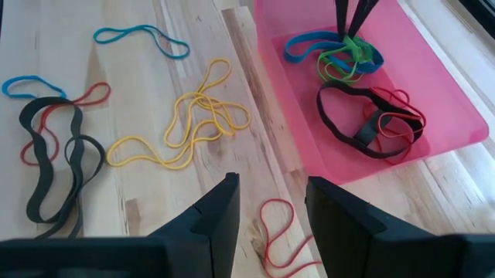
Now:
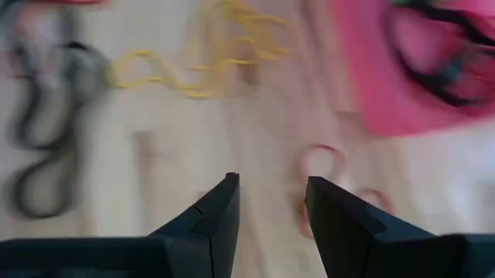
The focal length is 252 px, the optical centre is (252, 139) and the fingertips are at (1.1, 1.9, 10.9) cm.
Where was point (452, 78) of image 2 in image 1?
[371, 137]
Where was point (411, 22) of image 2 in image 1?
[336, 97]
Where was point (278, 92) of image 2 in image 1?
[239, 159]
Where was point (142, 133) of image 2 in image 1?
[133, 201]
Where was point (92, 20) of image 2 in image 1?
[96, 117]
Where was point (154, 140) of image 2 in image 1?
[142, 206]
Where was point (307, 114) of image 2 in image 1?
[263, 175]
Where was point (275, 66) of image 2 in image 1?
[236, 139]
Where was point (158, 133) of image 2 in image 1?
[146, 200]
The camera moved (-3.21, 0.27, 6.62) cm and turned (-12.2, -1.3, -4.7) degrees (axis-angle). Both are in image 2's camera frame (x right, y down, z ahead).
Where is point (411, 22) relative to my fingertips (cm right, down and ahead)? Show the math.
In image 1: (336, 97)
Lens distortion: small
Corrected for the turn = (336, 97) rotated by (12.2, 1.3, 4.7) degrees = (353, 46)
Shift in x = 353 - 411 = -58 px
Pixels from centre = 353 - 252 = 101 px
Depth = (focal length * move right - pixels from centre * move ahead) / shift = (252 * (-3.21) - 101 * 6.62) / (-58) = (-808.92 - 668.62) / (-58) = -1477.54 / (-58) = 25.5 cm
Right of the camera ~ 16.2 cm
Down from the camera ~ -12.1 cm
From the fingertips = (right, down, depth) - fingertips = (16.2, -12.1, 25.5) - (1.1, 1.9, 10.9) = (15.1, -14.0, 14.6) cm
Is that point where the fingertips would close? no
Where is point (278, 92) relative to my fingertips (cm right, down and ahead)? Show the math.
In image 1: (239, 159)
Lens distortion: small
Corrected for the turn = (239, 159) rotated by (12.2, 1.3, 4.7) degrees = (245, 104)
Shift in x = 245 - 278 = -33 px
Pixels from centre = 245 - 252 = -7 px
Depth = (focal length * move right - pixels from centre * move ahead) / shift = (252 * (-3.21) - (-7) * 6.62) / (-33) = (-808.92 - (-46.34)) / (-33) = -762.58 / (-33) = 23.1 cm
Right of the camera = (x - centre x) * depth / focal length = (278 - 252) * 23.1 / 252 = 2.4 cm
Down from the camera = (y - centre y) * depth / focal length = (92 - 139) * 23.1 / 252 = -4.3 cm
From the fingertips = (right, down, depth) - fingertips = (2.4, -4.3, 23.1) - (1.1, 1.9, 10.9) = (1.3, -6.2, 12.2) cm
Is that point where the fingertips would close? no
